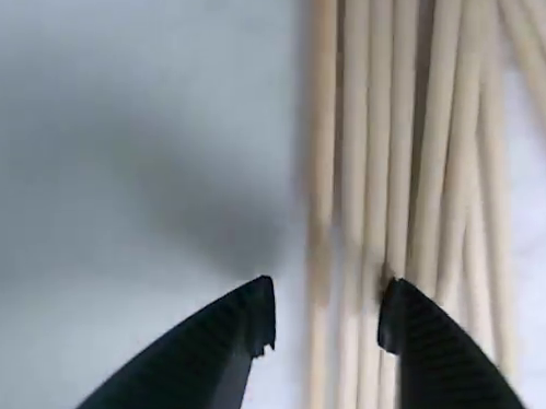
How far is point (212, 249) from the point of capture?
0.140m

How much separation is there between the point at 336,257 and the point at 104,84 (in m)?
0.077

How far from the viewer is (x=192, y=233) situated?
0.455 ft

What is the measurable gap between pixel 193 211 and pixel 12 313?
5.9 cm

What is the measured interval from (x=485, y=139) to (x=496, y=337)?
6.1cm

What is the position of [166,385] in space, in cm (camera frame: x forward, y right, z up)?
(9.2, -1.9, -3.3)

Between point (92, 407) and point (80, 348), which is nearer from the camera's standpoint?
point (92, 407)

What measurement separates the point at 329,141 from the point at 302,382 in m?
0.075

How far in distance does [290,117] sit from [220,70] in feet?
0.071

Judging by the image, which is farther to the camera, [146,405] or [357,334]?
[357,334]

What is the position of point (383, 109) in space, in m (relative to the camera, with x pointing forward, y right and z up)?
(0.127, 0.029, 0.025)

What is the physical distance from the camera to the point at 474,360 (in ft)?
0.309

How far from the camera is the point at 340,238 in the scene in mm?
139

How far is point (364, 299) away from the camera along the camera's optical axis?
0.142 m

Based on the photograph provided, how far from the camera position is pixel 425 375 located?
3.60 inches

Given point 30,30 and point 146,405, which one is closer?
point 146,405

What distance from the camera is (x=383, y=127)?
129mm

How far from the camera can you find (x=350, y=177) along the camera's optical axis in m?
0.132

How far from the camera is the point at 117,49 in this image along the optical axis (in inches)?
4.98

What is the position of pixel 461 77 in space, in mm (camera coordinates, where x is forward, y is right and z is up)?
(124, 48, 33)

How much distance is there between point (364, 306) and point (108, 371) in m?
0.078
